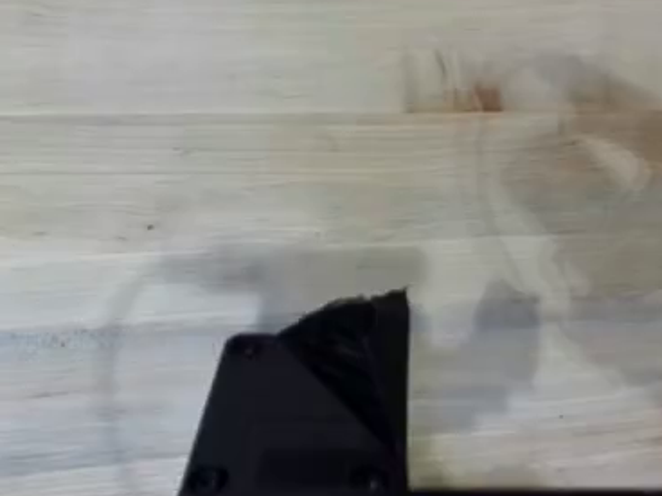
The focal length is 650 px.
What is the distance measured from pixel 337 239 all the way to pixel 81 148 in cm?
17.7

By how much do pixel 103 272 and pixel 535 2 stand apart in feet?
1.182

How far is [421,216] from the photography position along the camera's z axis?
464 millimetres

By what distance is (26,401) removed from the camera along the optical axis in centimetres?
44.3

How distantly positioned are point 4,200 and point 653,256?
454 mm

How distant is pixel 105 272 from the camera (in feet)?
1.476

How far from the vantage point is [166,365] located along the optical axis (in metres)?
0.449

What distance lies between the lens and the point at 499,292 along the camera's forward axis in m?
0.464

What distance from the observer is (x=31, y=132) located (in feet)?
1.483

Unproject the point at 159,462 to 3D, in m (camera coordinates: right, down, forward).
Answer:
(-0.112, 0.142, 0.446)

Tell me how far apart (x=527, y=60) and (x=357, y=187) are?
0.160m

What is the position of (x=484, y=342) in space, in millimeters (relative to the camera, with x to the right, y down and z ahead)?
(111, 68, 461)

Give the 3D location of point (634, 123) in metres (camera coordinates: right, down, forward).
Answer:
(0.230, -0.095, 0.476)

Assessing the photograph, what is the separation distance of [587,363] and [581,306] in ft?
0.140

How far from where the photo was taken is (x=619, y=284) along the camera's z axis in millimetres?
469

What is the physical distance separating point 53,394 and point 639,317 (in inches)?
16.21

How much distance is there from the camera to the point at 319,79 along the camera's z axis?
0.464 meters

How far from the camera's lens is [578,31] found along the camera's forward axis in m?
0.477
